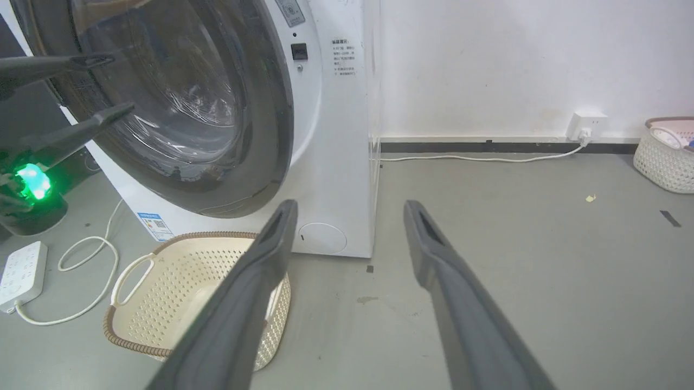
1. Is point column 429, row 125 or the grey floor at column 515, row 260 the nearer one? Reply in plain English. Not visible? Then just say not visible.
Between point column 429, row 125 and the grey floor at column 515, row 260, the one closer to the camera is the grey floor at column 515, row 260.
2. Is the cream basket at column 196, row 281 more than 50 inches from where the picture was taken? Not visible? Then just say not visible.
No
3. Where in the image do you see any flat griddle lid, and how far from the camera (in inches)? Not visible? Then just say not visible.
not visible
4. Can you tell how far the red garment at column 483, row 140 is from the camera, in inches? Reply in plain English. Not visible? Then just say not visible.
not visible
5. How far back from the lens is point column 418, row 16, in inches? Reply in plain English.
From the lens, point column 418, row 16 is about 30.6 inches away.
